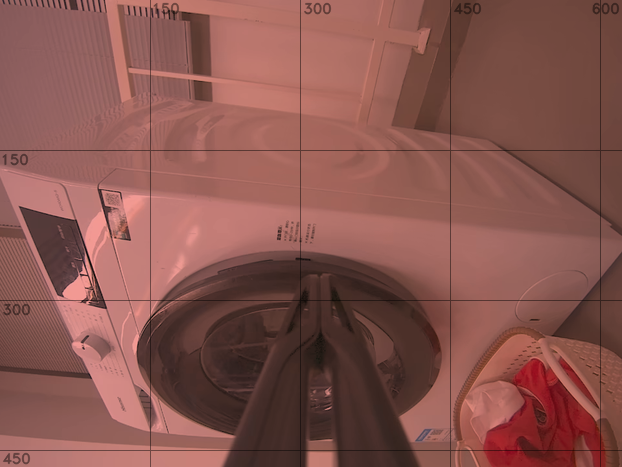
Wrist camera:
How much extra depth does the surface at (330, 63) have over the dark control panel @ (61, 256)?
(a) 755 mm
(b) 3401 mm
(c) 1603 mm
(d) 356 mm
a
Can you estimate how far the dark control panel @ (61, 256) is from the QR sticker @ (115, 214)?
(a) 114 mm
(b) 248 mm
a
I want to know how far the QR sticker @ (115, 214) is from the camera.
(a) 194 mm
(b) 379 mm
b
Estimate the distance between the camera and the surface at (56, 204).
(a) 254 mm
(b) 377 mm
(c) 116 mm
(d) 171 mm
b
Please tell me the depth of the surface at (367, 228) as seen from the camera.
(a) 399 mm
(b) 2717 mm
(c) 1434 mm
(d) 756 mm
a
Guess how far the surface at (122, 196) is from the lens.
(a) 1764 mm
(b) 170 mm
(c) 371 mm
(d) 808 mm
c
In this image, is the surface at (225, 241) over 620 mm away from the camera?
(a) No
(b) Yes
a
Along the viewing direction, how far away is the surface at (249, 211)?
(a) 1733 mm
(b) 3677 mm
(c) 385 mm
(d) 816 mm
c
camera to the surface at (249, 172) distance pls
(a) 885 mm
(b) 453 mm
b
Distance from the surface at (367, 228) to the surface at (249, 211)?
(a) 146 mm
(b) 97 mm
a
